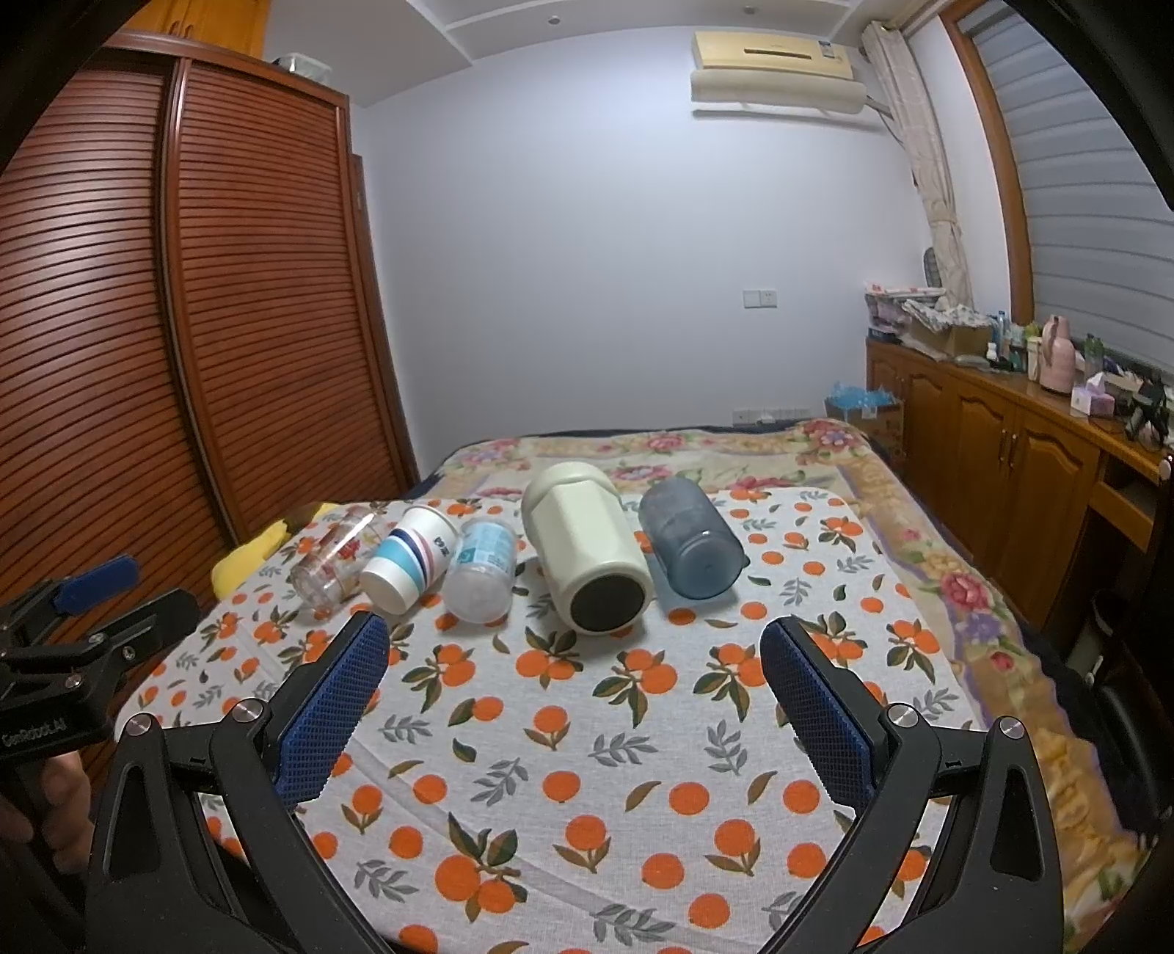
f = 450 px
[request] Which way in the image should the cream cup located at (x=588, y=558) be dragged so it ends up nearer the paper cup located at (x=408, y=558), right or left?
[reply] left
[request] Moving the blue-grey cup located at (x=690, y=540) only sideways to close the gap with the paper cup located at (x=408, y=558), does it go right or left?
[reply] left
